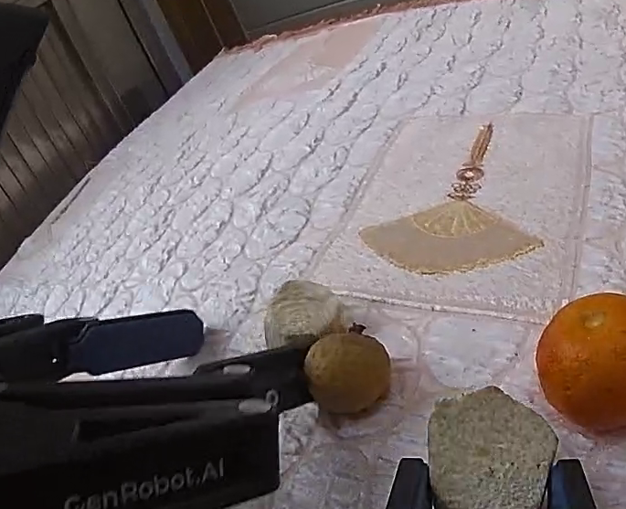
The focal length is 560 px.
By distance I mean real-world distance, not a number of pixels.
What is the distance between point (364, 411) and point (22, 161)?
610 mm

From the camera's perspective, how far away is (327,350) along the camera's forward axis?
159 mm

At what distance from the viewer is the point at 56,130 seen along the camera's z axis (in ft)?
2.127

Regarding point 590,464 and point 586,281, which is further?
point 586,281

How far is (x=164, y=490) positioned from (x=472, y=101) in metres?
0.256

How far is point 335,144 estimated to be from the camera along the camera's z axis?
31.3cm

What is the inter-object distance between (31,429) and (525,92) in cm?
27.3

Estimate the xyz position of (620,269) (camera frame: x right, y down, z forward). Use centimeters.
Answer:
(9.6, 0.3, 15.9)

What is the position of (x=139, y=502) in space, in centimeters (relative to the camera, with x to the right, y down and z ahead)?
(-3.4, 4.3, 9.4)

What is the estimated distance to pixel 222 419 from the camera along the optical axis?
106mm

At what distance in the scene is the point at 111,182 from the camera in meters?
0.471

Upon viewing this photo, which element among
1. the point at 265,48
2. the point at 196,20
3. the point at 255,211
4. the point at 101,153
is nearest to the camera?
the point at 255,211

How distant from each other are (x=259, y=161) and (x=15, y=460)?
27.5 centimetres

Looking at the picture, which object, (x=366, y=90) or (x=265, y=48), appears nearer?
(x=366, y=90)

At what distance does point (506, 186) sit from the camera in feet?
0.715

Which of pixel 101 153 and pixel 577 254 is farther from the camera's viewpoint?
pixel 101 153

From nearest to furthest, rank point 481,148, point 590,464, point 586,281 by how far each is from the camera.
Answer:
point 590,464 → point 586,281 → point 481,148

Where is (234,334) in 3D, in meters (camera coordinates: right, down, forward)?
(-0.032, 0.030, 0.222)

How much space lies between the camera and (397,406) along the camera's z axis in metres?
0.159

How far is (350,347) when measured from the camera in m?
0.158

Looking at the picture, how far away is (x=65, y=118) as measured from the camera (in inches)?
25.86

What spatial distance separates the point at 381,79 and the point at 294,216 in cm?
14.8

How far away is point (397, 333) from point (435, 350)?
0.017 meters
